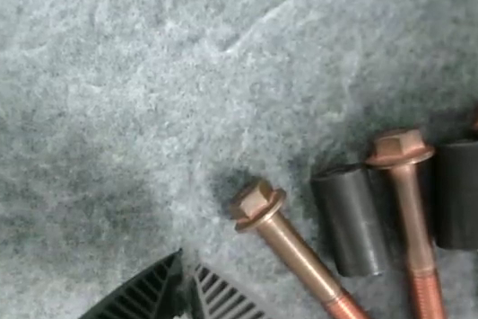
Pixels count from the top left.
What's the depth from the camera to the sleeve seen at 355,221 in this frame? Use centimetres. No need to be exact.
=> That's 13 centimetres.
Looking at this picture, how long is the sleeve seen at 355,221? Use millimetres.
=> I'd put the sleeve seen at 355,221 at 36 millimetres.
